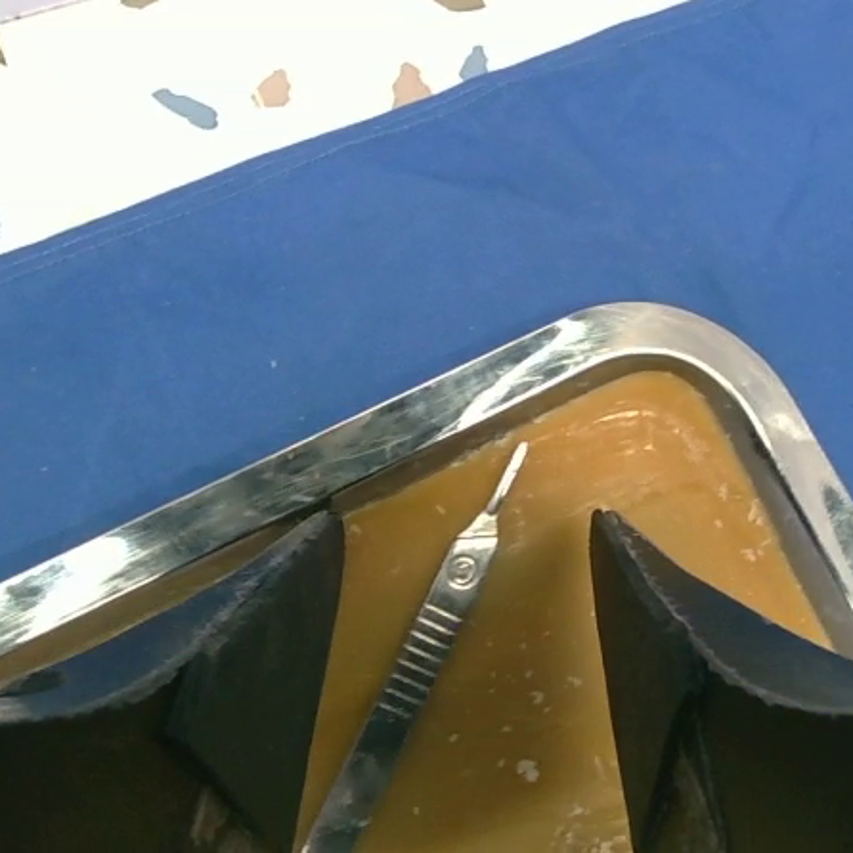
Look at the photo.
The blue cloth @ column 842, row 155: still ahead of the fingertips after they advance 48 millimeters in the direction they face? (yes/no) yes
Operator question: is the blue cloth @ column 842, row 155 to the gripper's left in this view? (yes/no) no
